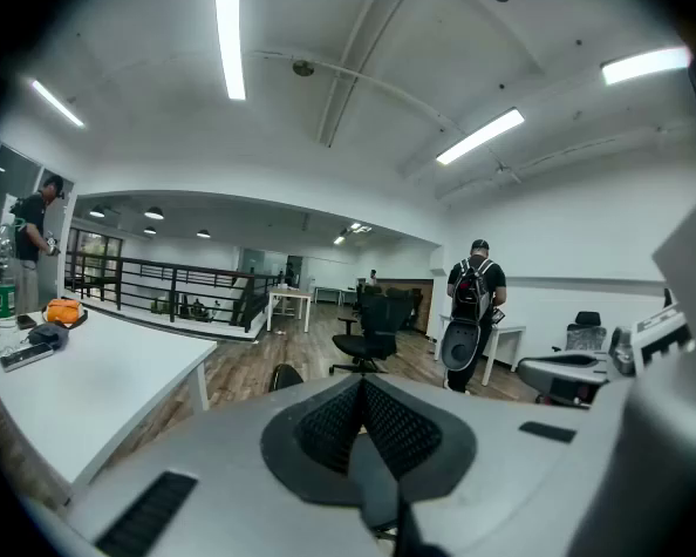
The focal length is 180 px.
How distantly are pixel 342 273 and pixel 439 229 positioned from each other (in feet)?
10.70

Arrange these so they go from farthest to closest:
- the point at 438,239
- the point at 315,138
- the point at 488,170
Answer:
the point at 438,239
the point at 315,138
the point at 488,170

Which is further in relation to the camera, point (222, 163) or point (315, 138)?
point (315, 138)

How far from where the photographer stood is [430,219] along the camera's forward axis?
3422 millimetres

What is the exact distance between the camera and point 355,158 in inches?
116.08

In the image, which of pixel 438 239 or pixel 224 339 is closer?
pixel 224 339

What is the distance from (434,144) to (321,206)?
6.873ft

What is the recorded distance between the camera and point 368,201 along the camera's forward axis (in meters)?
3.04

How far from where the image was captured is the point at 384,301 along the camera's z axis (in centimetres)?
210.5

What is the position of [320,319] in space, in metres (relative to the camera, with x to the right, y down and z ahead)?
(-0.754, 1.114, 4.723)

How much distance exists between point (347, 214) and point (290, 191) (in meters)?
1.01

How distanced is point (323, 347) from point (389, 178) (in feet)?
10.82

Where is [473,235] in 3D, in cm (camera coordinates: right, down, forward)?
(238.9, -85.2, 288.6)

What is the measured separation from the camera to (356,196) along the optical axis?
9.787ft

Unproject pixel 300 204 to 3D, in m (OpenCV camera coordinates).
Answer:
(-0.770, -1.191, 2.722)

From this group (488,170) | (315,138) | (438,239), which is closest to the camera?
(488,170)

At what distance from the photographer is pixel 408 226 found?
3263 millimetres

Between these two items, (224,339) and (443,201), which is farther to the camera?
(443,201)

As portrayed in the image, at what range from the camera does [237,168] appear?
2.41 metres

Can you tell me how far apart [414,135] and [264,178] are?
2478 millimetres

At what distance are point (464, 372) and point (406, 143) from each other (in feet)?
11.02

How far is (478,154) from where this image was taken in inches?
80.42

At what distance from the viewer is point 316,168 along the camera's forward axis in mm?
2774
